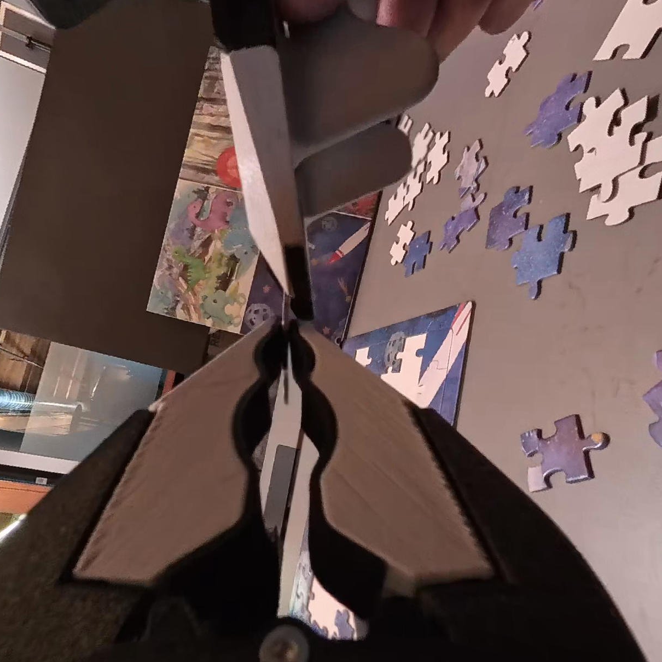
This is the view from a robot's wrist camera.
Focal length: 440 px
depth reading for the point at (636, 29) (mm): 225
depth reading for the point at (404, 261) (mm): 391
depth reading for the point at (388, 157) (mm): 174
depth reading for the point at (105, 427) (mm): 3400
depth reading for the point at (341, 562) (mm): 69
depth reading for the point at (428, 557) (mm): 65
depth at the point at (632, 533) (mm): 160
